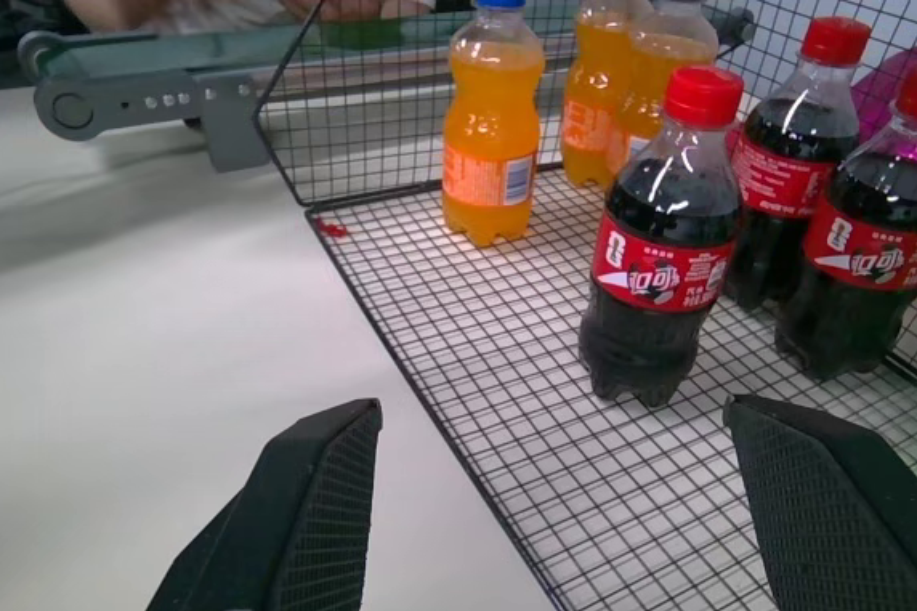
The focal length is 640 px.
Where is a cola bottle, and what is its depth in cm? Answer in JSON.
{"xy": [669, 225], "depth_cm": 26.5}
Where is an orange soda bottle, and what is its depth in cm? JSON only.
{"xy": [491, 127], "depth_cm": 38.1}
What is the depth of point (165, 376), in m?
0.324
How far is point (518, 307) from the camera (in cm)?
39.3
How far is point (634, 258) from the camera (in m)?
0.277
